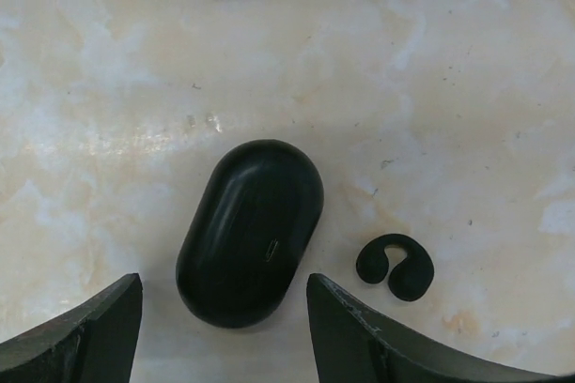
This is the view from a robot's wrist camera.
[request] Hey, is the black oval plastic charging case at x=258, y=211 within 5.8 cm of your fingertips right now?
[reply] yes
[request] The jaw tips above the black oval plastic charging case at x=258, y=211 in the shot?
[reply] no
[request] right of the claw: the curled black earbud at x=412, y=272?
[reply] yes
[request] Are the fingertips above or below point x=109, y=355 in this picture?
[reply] above
